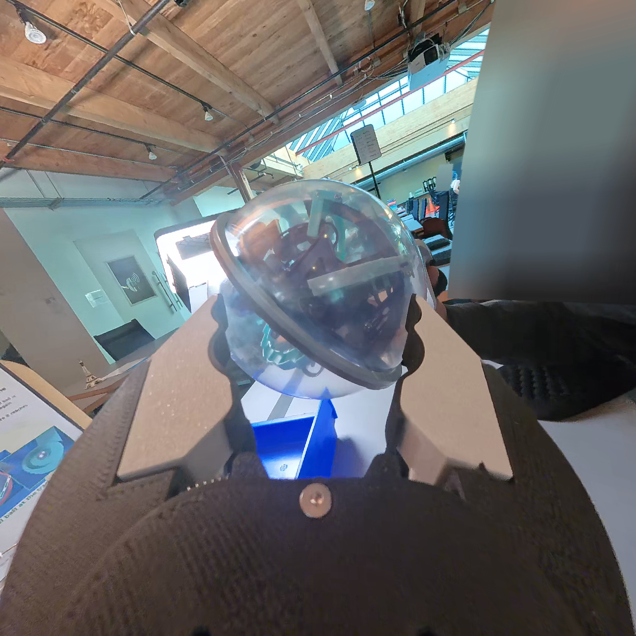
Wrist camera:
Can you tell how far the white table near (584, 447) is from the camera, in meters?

Around 0.320 m.

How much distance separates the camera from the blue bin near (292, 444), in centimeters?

I'd estimate 51.5 cm.

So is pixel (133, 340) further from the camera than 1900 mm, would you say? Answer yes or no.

Yes

